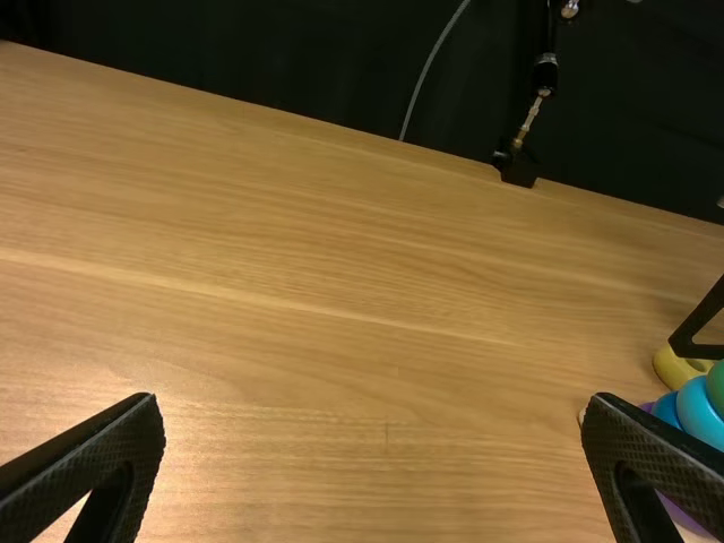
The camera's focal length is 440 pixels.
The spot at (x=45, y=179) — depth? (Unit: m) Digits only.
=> 0.343
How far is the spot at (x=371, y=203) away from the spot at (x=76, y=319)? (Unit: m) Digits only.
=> 0.280
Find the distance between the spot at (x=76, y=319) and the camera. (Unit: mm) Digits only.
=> 254
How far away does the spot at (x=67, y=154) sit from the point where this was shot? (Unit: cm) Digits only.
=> 37.6
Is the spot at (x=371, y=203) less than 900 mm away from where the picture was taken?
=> Yes.
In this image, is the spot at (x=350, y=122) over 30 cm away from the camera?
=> Yes.
